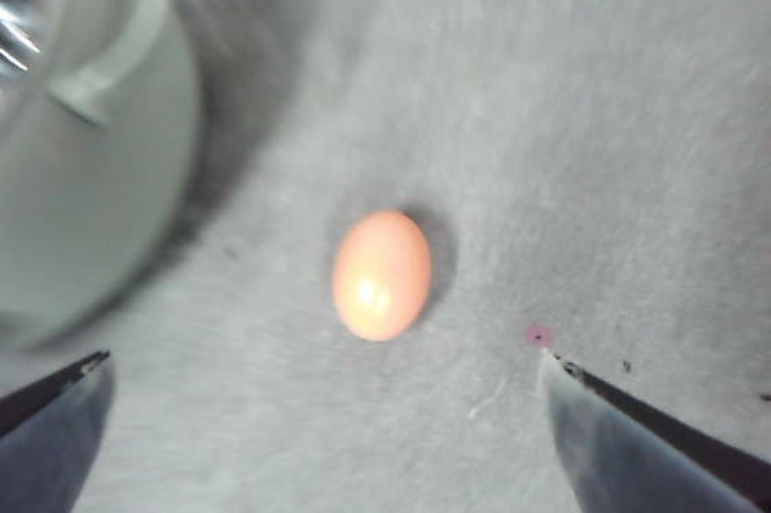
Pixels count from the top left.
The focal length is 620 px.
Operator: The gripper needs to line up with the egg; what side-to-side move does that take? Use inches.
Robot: Right 0.7 inches.
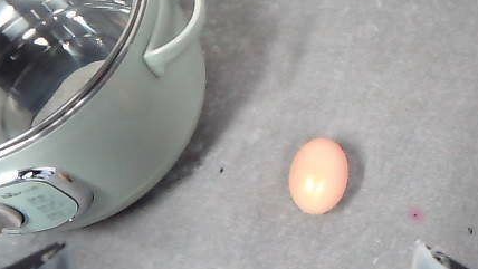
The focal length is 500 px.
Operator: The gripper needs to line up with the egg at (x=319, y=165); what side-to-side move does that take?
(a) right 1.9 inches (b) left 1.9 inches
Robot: (a)
